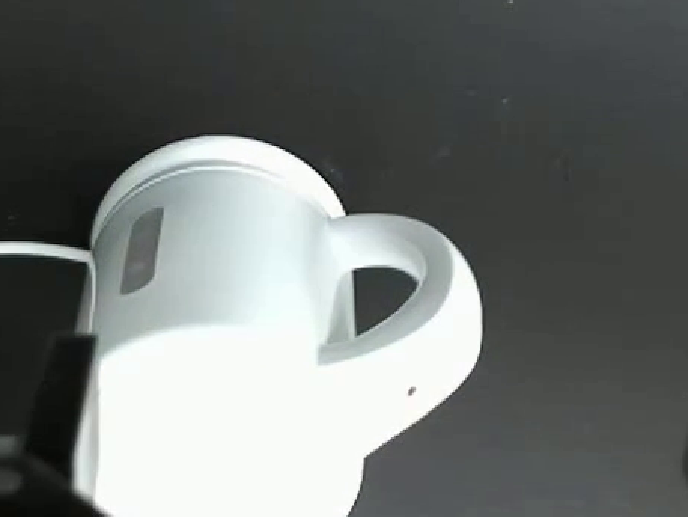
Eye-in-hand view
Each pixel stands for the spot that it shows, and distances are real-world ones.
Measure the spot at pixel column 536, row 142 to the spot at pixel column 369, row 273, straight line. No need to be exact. ~106mm
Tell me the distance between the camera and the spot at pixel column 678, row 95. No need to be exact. ~556mm
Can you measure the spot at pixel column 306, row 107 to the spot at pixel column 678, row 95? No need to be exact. ~177mm
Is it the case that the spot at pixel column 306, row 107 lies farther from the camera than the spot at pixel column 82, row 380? Yes
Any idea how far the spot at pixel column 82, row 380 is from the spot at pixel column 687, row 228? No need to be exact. ~499mm
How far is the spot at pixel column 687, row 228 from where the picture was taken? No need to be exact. ~592mm
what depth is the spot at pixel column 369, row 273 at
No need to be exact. ~584mm
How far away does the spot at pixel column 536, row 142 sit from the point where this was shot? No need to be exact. ~563mm
